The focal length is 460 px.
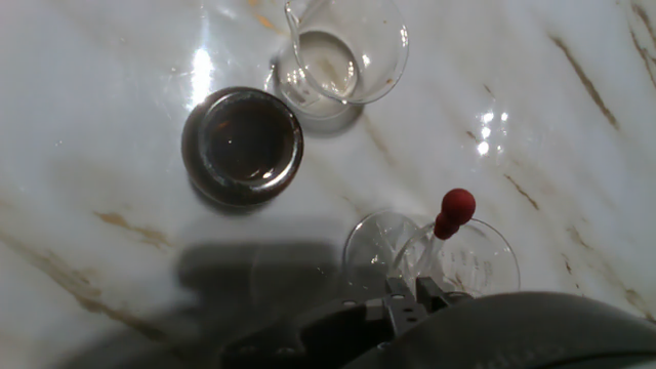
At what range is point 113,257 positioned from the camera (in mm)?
267

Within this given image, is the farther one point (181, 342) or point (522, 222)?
point (522, 222)

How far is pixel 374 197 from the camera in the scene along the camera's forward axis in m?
0.31

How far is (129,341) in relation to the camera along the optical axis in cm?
27.2

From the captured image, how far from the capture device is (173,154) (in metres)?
0.27

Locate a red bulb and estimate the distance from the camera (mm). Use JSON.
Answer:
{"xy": [455, 210], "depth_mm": 185}

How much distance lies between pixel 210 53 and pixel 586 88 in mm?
272

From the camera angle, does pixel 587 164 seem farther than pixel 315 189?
Yes

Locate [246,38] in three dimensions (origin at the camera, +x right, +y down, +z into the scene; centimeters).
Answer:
(-5.3, -8.9, 28.1)

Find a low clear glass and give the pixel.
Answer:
(482, 269)

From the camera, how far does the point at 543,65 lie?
0.34 m

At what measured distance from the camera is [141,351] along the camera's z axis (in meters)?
0.27

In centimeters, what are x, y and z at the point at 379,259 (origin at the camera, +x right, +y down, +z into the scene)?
(3.0, 4.9, 31.2)

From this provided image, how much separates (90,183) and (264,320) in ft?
0.43

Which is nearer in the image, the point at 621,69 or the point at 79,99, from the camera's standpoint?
the point at 79,99

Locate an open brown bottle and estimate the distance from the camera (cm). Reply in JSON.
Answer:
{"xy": [243, 144], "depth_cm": 19.4}

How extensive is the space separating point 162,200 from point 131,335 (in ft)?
0.27

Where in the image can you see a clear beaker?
[343,56]

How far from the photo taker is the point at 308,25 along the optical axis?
290 millimetres

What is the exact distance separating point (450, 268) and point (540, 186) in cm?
9.3

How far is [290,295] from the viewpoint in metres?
0.30
